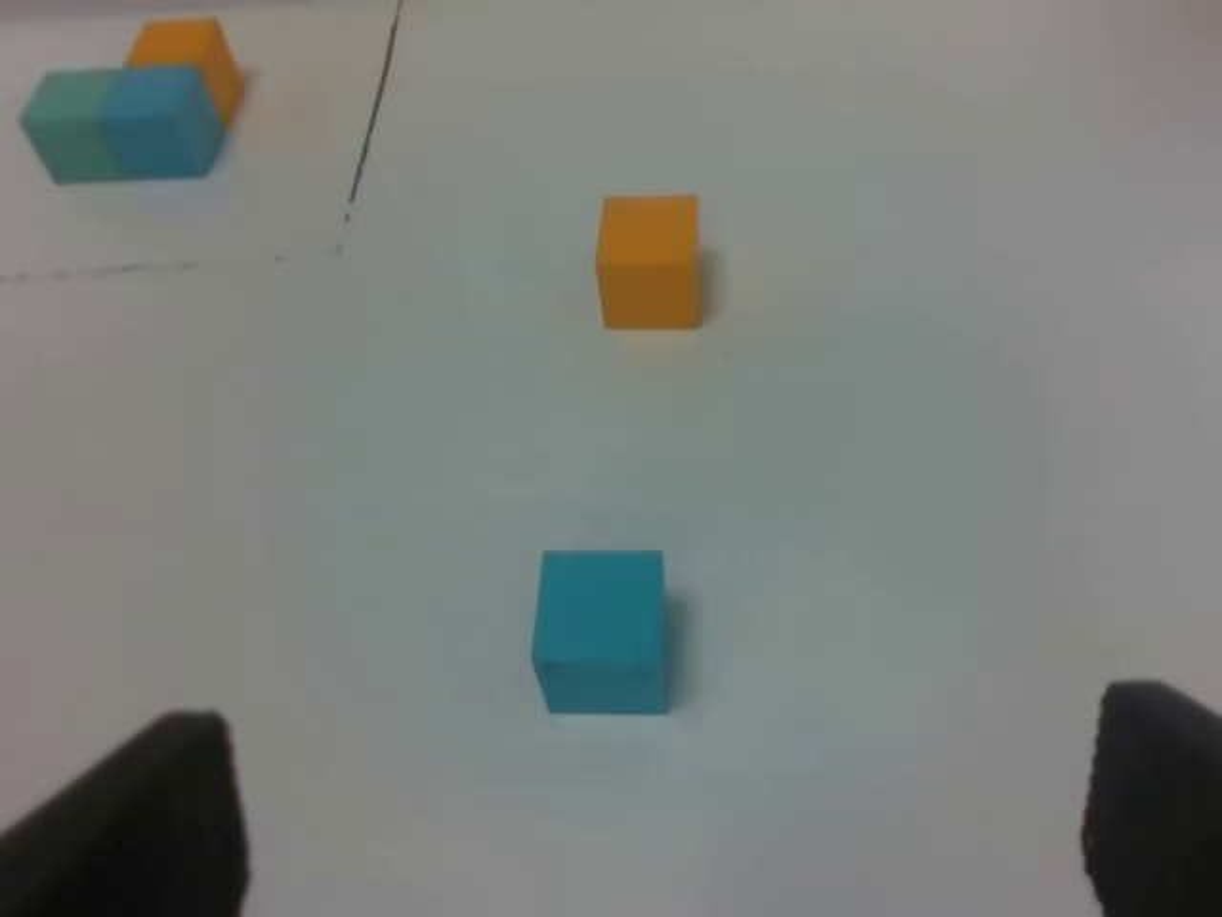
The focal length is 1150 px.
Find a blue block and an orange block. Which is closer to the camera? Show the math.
Blue block: at (602, 633), depth ~ 36.2 cm
Orange block: at (650, 260), depth ~ 47.3 cm
Comparison: 36.2 < 47.3
Closer: blue block
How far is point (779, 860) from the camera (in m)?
0.340
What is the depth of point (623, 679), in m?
0.364
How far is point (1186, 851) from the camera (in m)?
0.101
